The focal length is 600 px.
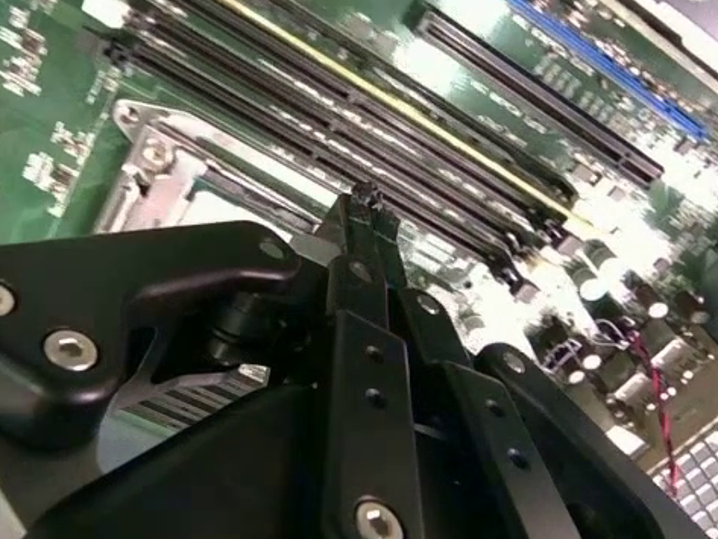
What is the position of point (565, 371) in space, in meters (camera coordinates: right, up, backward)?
(0.076, -0.038, -0.229)

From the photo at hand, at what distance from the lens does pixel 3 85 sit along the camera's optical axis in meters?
0.17

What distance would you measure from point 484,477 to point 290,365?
0.04 metres

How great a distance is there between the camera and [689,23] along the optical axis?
10.8 cm

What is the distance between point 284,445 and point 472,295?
5.82 inches

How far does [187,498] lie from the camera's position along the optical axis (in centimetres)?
6.5

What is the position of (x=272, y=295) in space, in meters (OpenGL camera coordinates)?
(-0.016, -0.005, -0.110)

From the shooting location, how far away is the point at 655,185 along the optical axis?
202mm

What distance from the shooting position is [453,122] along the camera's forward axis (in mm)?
184

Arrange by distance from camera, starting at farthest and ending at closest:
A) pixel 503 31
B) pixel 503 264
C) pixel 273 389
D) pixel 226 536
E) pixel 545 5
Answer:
pixel 503 264 > pixel 503 31 > pixel 545 5 > pixel 273 389 > pixel 226 536

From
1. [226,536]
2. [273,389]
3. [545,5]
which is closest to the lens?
[226,536]

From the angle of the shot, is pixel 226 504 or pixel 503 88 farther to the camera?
pixel 503 88

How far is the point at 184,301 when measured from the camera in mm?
94

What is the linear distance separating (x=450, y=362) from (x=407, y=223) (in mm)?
95

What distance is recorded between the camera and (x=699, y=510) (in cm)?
20.0

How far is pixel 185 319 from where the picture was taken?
10.4cm

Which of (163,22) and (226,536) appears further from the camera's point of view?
(163,22)

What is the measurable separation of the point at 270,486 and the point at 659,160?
0.571ft

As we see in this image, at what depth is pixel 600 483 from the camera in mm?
98

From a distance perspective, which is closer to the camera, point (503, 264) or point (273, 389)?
point (273, 389)

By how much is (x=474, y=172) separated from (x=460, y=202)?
0.036ft

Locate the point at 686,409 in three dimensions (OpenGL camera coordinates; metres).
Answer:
(0.114, -0.049, -0.218)

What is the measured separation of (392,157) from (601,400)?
4.79 inches
